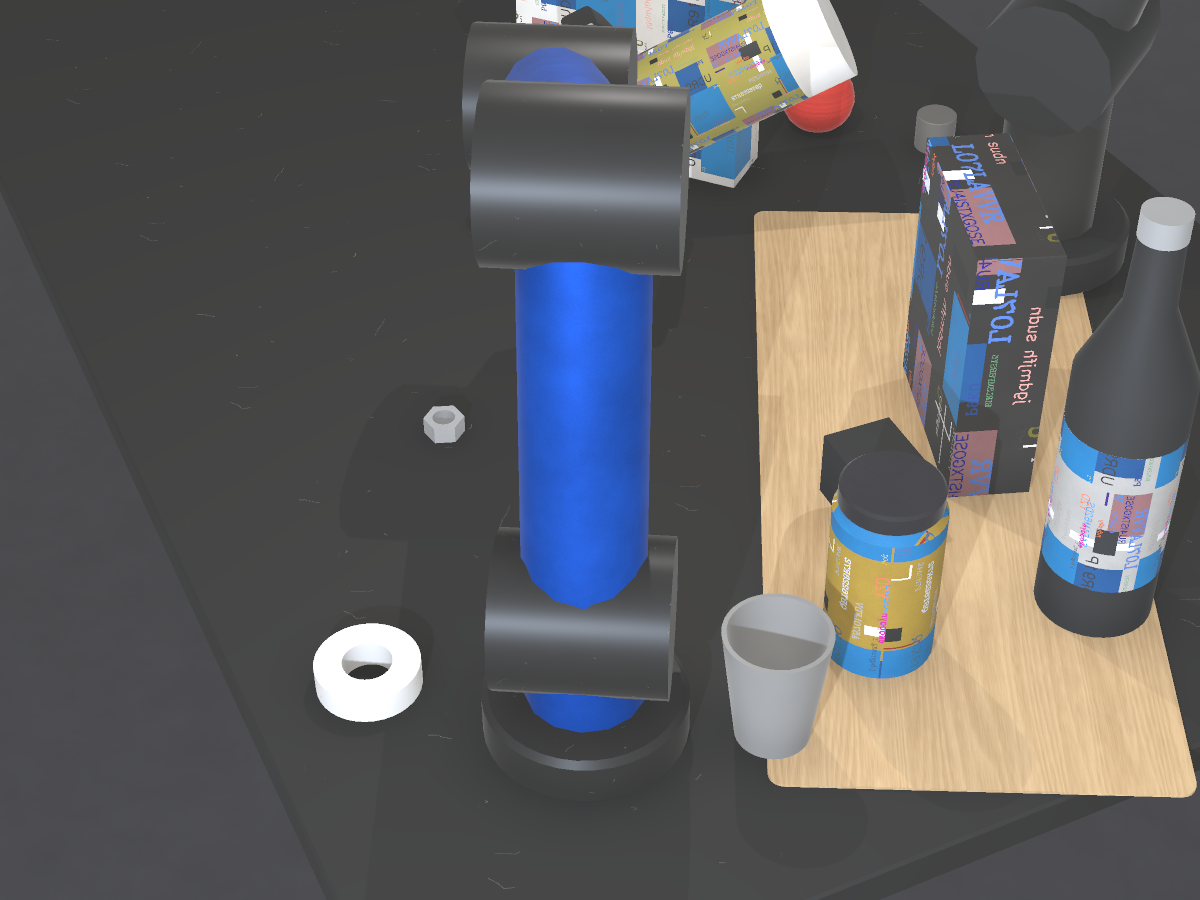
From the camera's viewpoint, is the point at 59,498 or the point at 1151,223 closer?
the point at 1151,223

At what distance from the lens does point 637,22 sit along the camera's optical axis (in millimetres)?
1697

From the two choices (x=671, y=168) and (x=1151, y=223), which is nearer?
(x=671, y=168)

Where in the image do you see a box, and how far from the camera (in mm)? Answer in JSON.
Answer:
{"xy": [982, 313], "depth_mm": 1344}

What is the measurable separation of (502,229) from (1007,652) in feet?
1.59

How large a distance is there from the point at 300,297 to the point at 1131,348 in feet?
2.28

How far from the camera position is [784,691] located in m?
1.21

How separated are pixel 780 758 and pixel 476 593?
242mm

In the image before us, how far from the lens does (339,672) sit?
129.7 cm

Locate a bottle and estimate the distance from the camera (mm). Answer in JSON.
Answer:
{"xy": [1122, 443], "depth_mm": 1237}

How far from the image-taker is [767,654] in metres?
1.27

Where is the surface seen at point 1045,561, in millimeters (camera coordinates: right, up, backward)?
(286, -72, -1336)

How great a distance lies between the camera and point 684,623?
135.5cm

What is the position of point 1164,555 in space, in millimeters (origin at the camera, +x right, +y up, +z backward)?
(380, -71, -1400)

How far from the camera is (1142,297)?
1197mm

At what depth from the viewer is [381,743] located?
1277mm

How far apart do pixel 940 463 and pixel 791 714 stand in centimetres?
29.8

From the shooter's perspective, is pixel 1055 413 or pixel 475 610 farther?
pixel 1055 413

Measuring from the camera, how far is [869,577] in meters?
1.25
